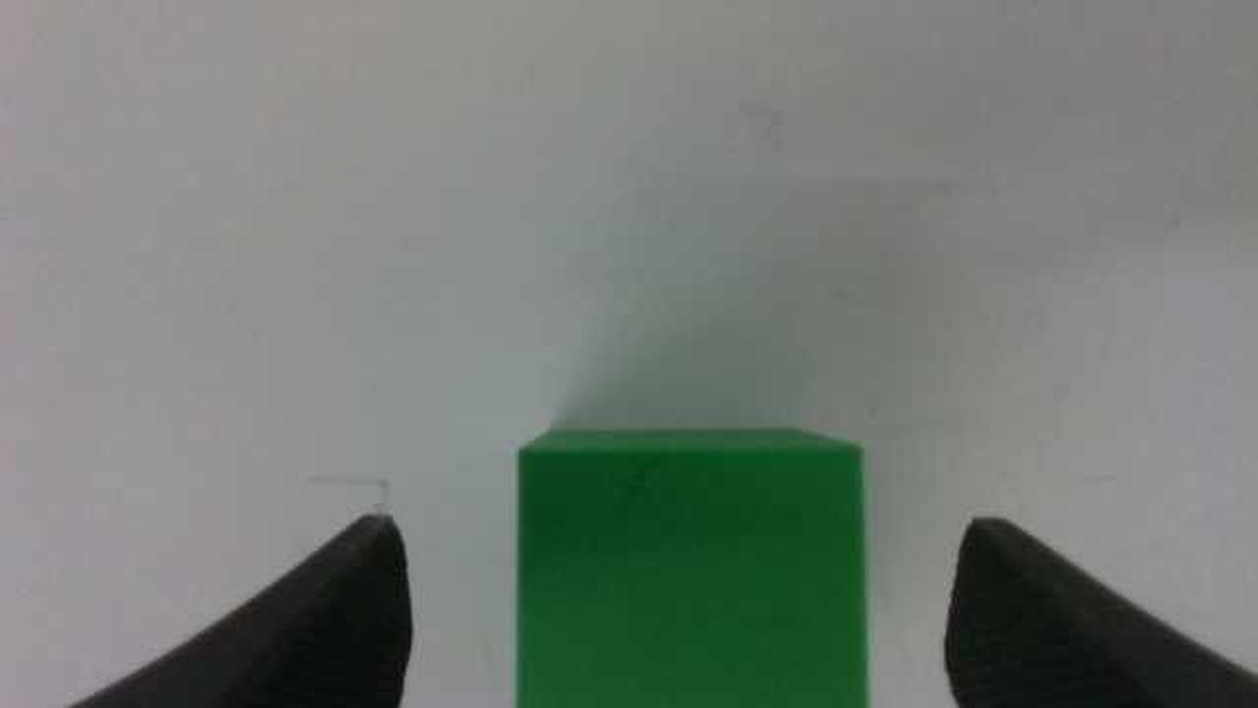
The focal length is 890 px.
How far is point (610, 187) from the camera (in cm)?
17.1
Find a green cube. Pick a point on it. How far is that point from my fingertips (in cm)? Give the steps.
Where the fingertips would meet: pixel (670, 598), depth ~ 11.9 cm
Green cube: pixel (692, 589), depth ~ 12.2 cm
Forward = object depth - fingertip depth = 12.2 - 11.9 = 0.3 cm
Right of the fingertips ~ 0.3 cm
Down from the fingertips ~ -0.1 cm
Straight-line distance = sqrt(forward**2 + right**2 + down**2) = sqrt(0.3**2 + 0.3**2 + (-0.1)**2) = 0.4 cm
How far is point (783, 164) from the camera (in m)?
0.172
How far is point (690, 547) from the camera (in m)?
0.122
